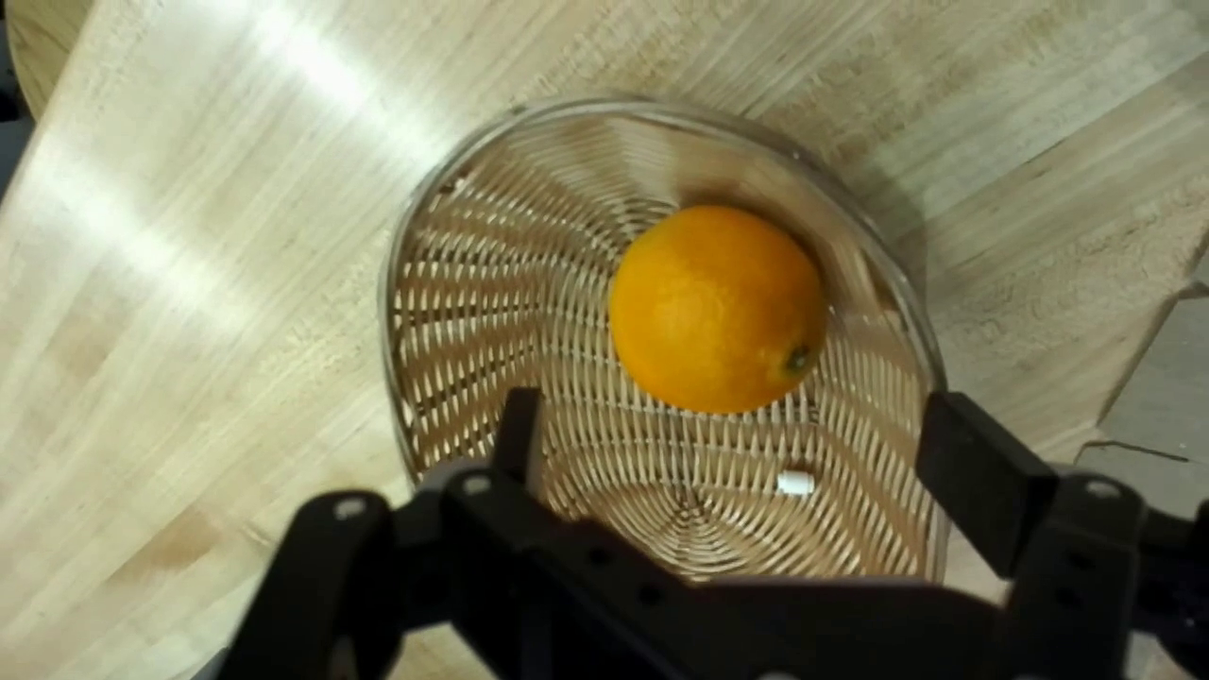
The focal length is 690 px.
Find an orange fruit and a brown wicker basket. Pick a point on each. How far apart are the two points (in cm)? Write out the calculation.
Orange fruit: at (718, 312), depth ≈ 17.3 cm
Brown wicker basket: at (401, 312), depth ≈ 20.6 cm
Offset across the image ≈ 8.9 cm
Depth offset = 20.6 - 17.3 = 3.3 cm
Straight-line distance = √(offset across the image² + depth offset²) = √(8.9² + 3.3²) = 9.5 cm
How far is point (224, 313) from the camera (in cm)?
30.1
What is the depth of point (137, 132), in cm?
26.9
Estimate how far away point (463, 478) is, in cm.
11.3
